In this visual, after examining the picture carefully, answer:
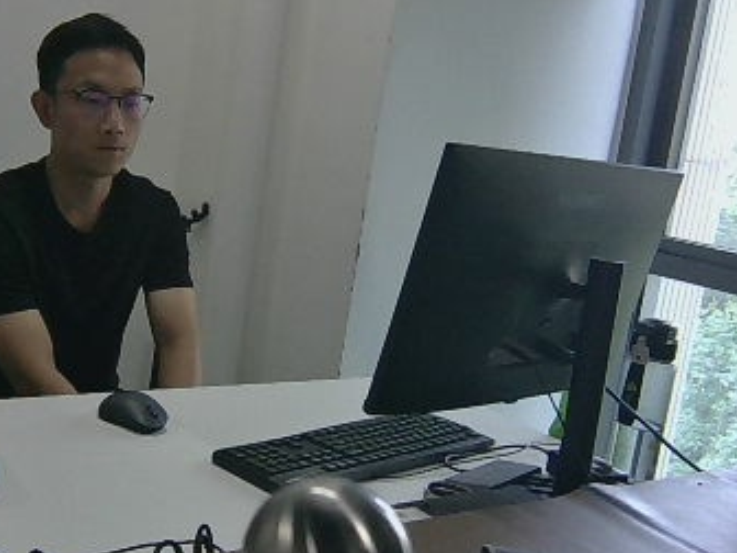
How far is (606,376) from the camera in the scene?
127.7 centimetres

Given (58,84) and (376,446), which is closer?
(376,446)

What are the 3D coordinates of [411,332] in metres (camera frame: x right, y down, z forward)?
(0.046, 0.061, 1.134)

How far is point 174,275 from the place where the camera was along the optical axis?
1.85 m

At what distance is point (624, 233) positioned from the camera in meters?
1.38

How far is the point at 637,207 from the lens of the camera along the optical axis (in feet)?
4.57

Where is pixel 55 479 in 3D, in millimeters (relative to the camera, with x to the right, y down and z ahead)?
(-360, 235, 1151)

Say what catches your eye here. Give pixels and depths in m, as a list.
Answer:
- table (33, 492): 1.106 m

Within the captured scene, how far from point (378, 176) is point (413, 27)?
374mm

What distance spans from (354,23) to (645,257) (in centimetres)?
133.4

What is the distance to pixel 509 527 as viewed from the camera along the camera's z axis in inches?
39.11

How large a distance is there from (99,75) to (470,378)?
0.86m

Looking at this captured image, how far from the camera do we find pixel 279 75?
2.76 metres

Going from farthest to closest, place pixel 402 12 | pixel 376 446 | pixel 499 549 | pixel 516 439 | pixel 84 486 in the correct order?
pixel 402 12 > pixel 516 439 > pixel 376 446 > pixel 84 486 > pixel 499 549

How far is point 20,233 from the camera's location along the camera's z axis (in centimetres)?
169.9

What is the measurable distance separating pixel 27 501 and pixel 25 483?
50 millimetres

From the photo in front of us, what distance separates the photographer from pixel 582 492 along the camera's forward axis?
1.12 meters

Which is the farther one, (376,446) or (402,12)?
(402,12)
